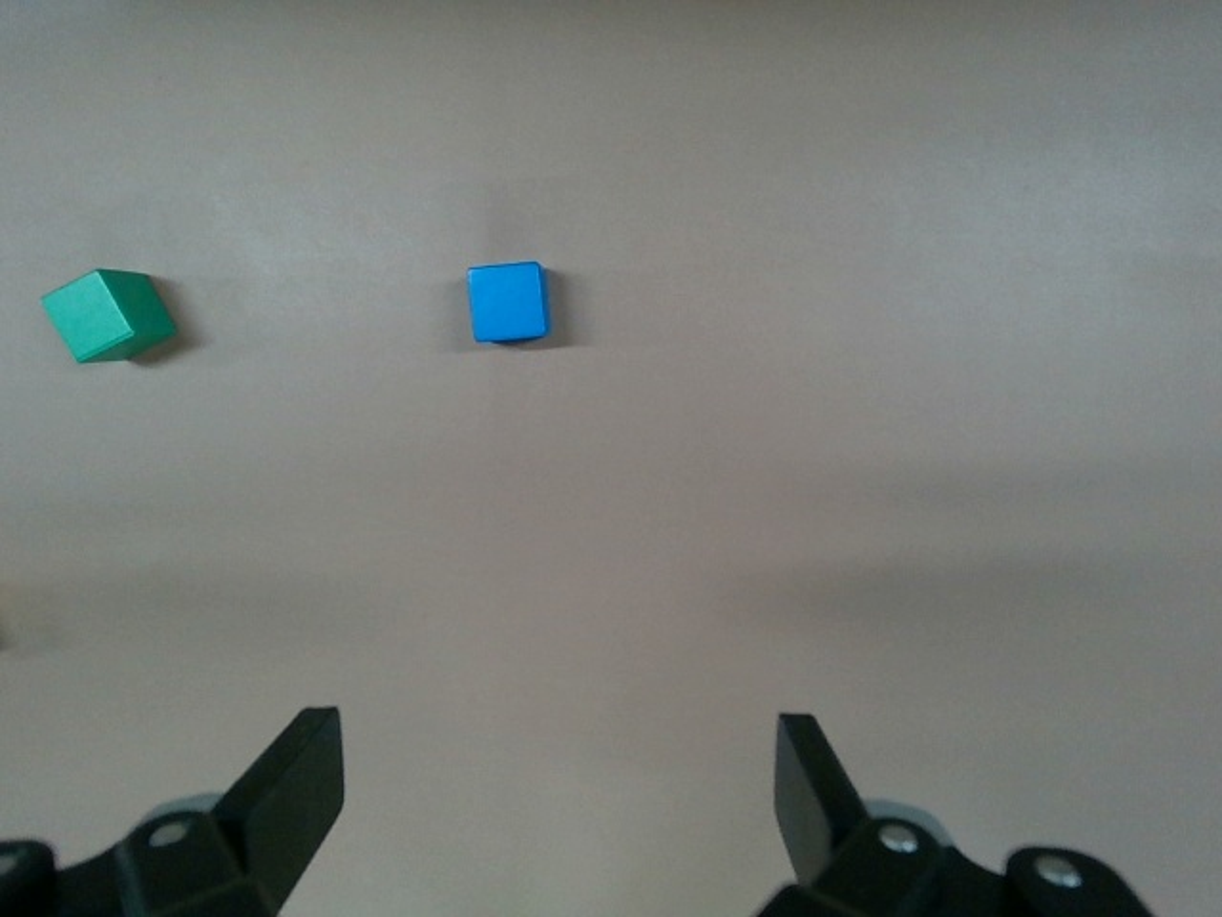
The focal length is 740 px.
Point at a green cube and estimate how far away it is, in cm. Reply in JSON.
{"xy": [109, 316], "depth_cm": 49.8}
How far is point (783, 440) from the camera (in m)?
0.558
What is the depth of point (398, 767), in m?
0.614
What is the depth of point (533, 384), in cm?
55.4
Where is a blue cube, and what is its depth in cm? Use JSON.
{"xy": [508, 302], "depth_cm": 49.0}
